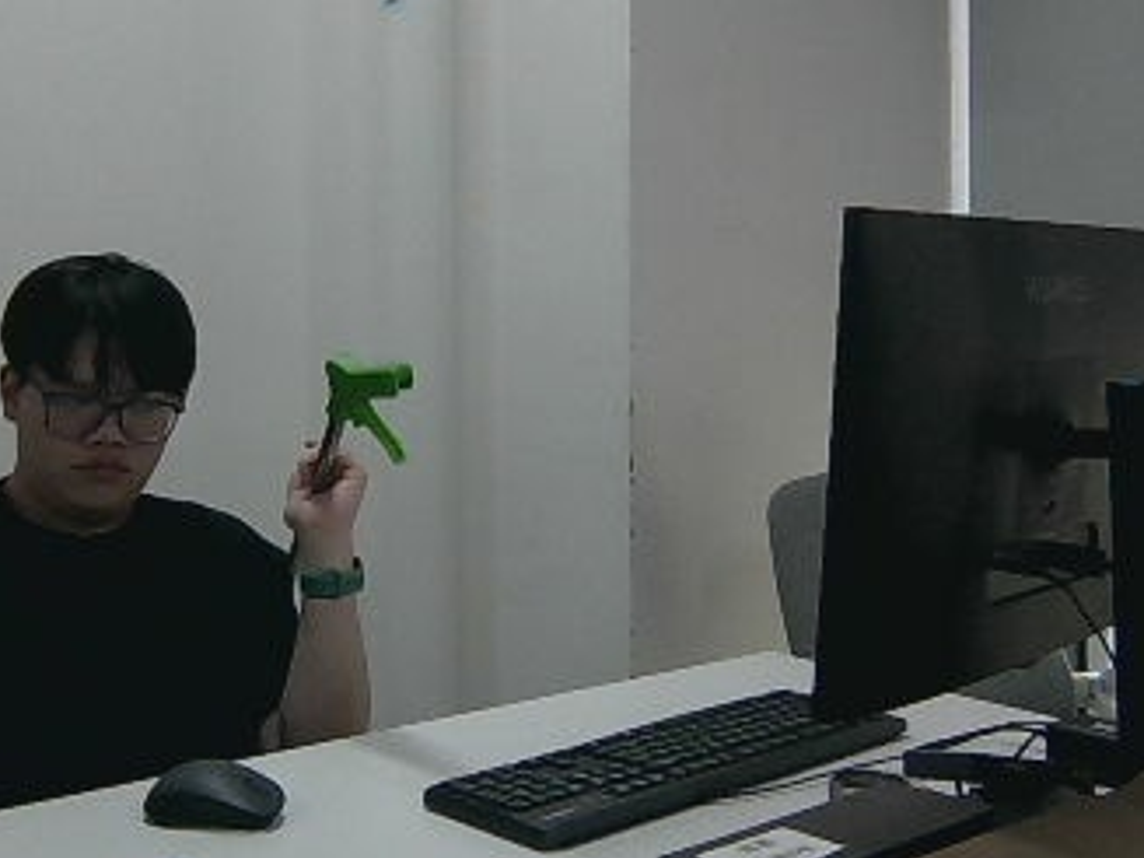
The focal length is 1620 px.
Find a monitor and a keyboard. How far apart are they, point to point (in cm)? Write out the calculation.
Monitor: pixel (998, 337), depth: about 112.5 cm
Keyboard: pixel (565, 796), depth: about 123.3 cm
Offset in the image plane: about 45.8 cm
Depth offset = 123.3 - 112.5 = 10.8 cm
Straight-line distance = sqrt(offset in the image plane^2 + depth offset^2) = sqrt(45.8^2 + 10.8^2) = 47.1 cm
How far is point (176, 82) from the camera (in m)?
2.706
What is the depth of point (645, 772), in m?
1.290
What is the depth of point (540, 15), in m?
2.610
